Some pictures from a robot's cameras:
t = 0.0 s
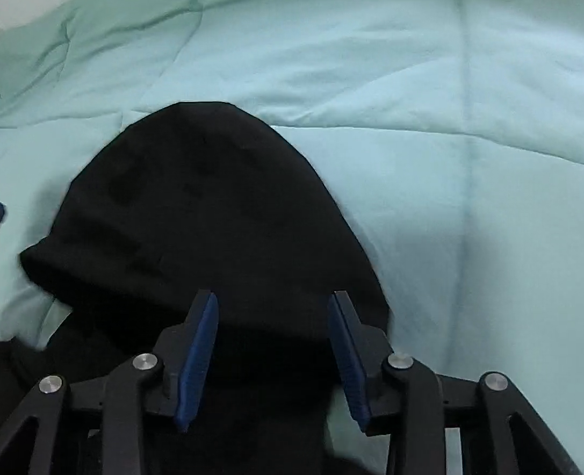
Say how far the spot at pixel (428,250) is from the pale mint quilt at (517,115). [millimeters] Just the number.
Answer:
203
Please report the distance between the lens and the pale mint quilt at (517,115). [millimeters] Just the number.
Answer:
296
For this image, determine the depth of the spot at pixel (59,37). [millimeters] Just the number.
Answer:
586
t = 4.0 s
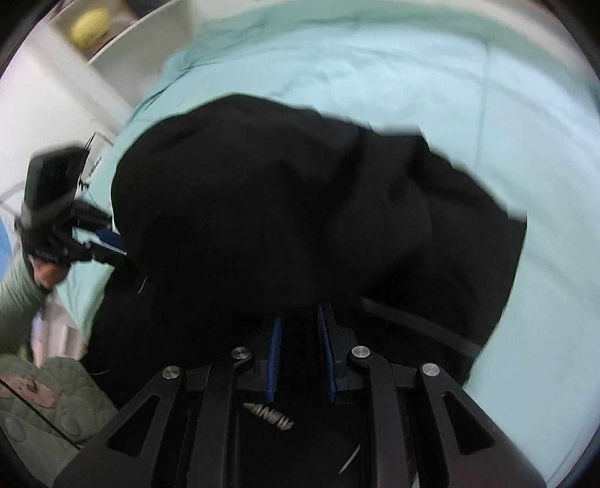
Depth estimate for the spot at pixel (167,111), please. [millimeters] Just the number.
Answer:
659
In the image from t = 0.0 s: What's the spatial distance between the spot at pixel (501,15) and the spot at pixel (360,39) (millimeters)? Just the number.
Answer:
233
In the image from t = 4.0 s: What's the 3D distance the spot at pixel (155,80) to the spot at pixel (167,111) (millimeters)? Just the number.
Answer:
355
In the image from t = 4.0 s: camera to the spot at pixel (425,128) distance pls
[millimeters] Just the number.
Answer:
291
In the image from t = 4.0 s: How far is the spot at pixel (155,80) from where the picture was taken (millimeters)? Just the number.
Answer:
721
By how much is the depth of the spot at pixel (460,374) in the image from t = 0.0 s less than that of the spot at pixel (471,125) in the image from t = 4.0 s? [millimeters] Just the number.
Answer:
36
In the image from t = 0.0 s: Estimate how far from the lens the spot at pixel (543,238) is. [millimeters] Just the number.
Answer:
248
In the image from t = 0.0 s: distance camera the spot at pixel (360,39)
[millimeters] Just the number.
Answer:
377
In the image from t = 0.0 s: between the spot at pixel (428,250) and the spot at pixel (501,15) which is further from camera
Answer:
spot at pixel (501,15)
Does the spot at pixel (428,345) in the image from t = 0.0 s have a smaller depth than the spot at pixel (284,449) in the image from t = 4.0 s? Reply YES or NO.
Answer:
NO
